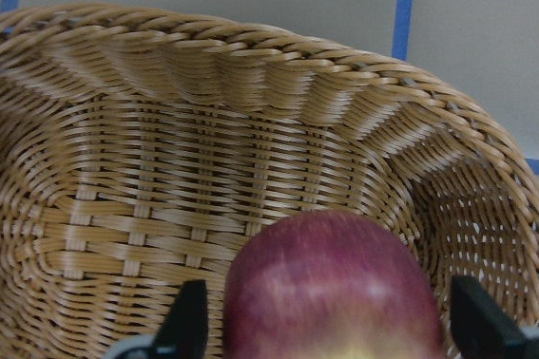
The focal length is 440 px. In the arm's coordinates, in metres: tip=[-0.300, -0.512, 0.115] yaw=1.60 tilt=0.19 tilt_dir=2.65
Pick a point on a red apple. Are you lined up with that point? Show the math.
Red apple: at (330, 286)
Where the gripper would land: (326, 291)
Gap right in the image ≈ -0.003 m
Gap up in the image ≈ 0.009 m
Image right, in the arm's axes = (cos(yaw), sin(yaw)) = (cos(1.60), sin(1.60)) = (-0.029, 1.000)
Image up, in the arm's axes = (-sin(yaw), cos(yaw)) = (-1.000, -0.029)
Move = gap right × image right + gap up × image up = -0.003 × (-0.029, 1.000) + 0.009 × (-1.000, -0.029) = (-0.009, -0.003) m
Goal = tip + move = (-0.300, -0.512) + (-0.009, -0.003) = (-0.309, -0.515) m
Distance to move = √((-0.009)² + (-0.003)²) = 0.009 m
Lined up (within 0.02 m)? 0.009 < 0.02, so yes
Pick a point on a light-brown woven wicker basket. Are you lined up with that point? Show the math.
Light-brown woven wicker basket: at (272, 85)
Where the gripper would land: (326, 291)
Gap right in the image ≈ -0.015 m
Gap up in the image ≈ 0.086 m
Image right, in the arm's axes = (cos(yaw), sin(yaw)) = (cos(1.60), sin(1.60)) = (-0.029, 1.000)
Image up, in the arm's axes = (-sin(yaw), cos(yaw)) = (-1.000, -0.029)
Move = gap right × image right + gap up × image up = -0.015 × (-0.029, 1.000) + 0.086 × (-1.000, -0.029) = (-0.086, -0.017) m
Goal = tip + move = (-0.300, -0.512) + (-0.086, -0.017) = (-0.386, -0.529) m
Distance to move = √((-0.086)² + (-0.017)²) = 0.088 m
Lined up (within 0.02 m)? 0.088 ≥ 0.02, so no
